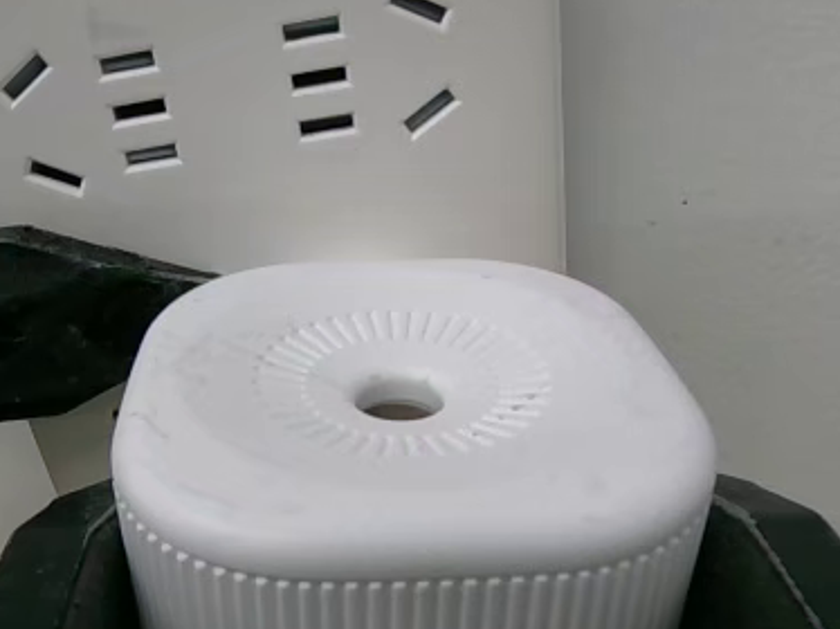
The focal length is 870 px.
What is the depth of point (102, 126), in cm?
12.6
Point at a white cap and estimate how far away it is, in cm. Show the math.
Position in the image: (412, 621)
Endpoints: (131, 557), (692, 557)
Size in pixels = 692 - 131 = 561 px
Actual size ≈ 5.0 cm
Depth = focal length · actual size / size in pixels = 870 · 5.0 / 561 = 7.8 cm
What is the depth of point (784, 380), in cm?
15.0
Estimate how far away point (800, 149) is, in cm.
13.0
